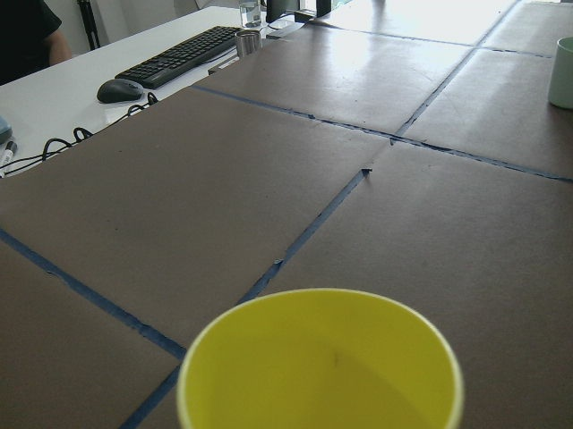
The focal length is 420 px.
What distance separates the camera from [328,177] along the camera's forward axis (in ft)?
1.671

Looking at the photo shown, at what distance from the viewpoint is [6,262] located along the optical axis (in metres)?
0.433

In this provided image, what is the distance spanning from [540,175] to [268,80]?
1.545ft

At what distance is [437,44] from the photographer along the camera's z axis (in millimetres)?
840

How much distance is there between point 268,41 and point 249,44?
5.6 cm

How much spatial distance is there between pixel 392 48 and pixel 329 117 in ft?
1.055

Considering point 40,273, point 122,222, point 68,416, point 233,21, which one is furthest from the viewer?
point 233,21

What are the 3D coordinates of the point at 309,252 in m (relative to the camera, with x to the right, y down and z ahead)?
(0.022, 0.035, 0.413)

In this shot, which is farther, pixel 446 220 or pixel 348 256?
pixel 446 220

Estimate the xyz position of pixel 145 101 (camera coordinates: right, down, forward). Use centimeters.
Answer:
(-31.2, -25.6, 92.0)

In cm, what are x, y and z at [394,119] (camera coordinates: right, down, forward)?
(15.7, -14.3, 61.1)

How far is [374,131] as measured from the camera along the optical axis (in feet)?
1.921

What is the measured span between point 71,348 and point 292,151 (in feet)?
1.138

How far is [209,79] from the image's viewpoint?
0.781 m

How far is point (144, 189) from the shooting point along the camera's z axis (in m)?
0.519

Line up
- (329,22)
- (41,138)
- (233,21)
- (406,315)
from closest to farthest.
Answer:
(406,315), (41,138), (329,22), (233,21)

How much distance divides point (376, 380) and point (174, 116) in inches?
23.71

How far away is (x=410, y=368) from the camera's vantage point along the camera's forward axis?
5.53 inches

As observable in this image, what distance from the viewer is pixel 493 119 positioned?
0.589 metres

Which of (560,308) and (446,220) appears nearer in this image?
(560,308)

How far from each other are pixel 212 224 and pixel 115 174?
184mm

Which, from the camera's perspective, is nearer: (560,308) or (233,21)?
(560,308)

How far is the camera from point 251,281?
390 millimetres
